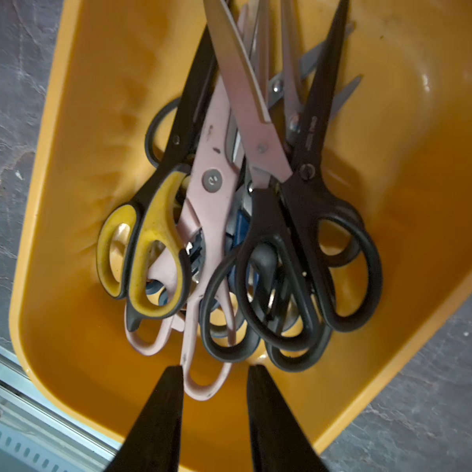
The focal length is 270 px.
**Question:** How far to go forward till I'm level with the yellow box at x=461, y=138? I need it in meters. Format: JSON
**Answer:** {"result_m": 0.055}

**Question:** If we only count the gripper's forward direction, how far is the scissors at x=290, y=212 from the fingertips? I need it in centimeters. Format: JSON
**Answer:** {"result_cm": 5.2}

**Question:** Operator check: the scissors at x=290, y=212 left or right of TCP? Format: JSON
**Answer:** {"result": "right"}

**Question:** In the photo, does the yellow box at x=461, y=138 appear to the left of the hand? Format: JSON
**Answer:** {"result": false}

